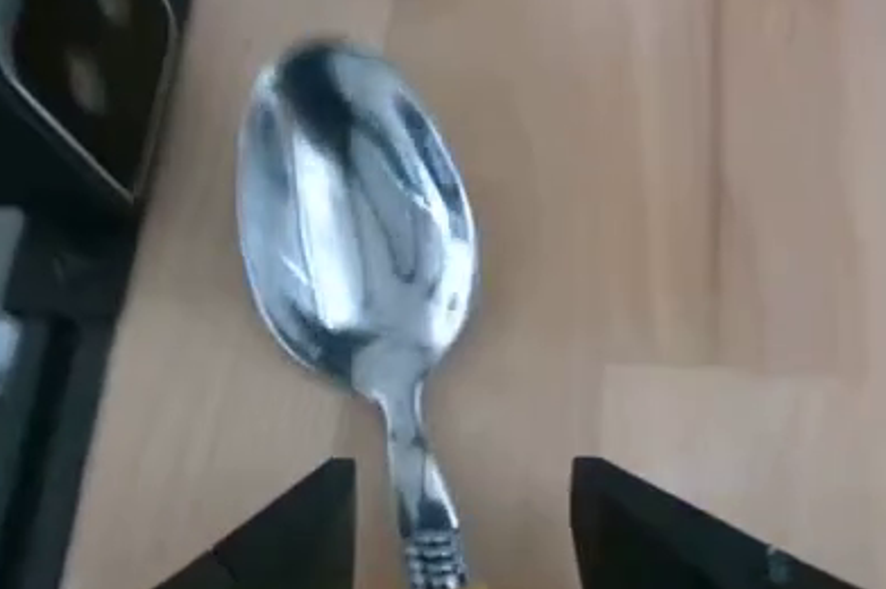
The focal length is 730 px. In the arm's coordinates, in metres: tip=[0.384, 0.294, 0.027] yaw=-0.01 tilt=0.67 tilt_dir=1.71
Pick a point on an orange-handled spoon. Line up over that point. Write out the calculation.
Orange-handled spoon: pixel (386, 288)
Going straight down, the gripper lands at: (465, 498)
Error right in the image ≈ -0.013 m
Error up in the image ≈ 0.036 m
Image right, in the arm's axes = (cos(yaw), sin(yaw)) = (cos(-0.01), sin(-0.01)) = (1.000, -0.010)
Image up, in the arm's axes = (-sin(yaw), cos(yaw)) = (0.010, 1.000)
Move = error right × image right + error up × image up = -0.013 × (1.000, -0.010) + 0.036 × (0.010, 1.000) = (-0.013, 0.036) m
Target = tip + move = (0.384, 0.294) + (-0.013, 0.036) = (0.371, 0.330) m
Length of the move = √((-0.013)² + 0.036²) = 0.038 m
Lined up before moving (within 0.02 m)? 0.038 ≥ 0.02, so no
